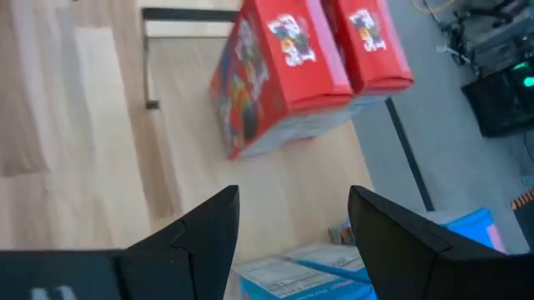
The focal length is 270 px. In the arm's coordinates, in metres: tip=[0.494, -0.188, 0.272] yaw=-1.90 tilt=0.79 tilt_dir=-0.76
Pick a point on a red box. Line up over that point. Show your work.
Red box: at (280, 90)
Spot straight below the gripper: (194, 231)
Gap right in the picture ≈ -0.003 m
Gap up in the picture ≈ 0.054 m
Picture right, in the arm's axes = (cos(yaw), sin(yaw)) = (cos(-1.90), sin(-1.90)) = (-0.323, -0.946)
Picture up, in the arm's axes = (-sin(yaw), cos(yaw)) = (0.946, -0.323)
Move = gap right × picture right + gap up × picture up = -0.003 × (-0.323, -0.946) + 0.054 × (0.946, -0.323) = (0.052, -0.015) m
New position = tip + move = (0.494, -0.188) + (0.052, -0.015) = (0.546, -0.203) m
Length of the move = √(0.052² + (-0.015)²) = 0.054 m
Already lined up (within 0.02 m)? 0.054 ≥ 0.02, so no
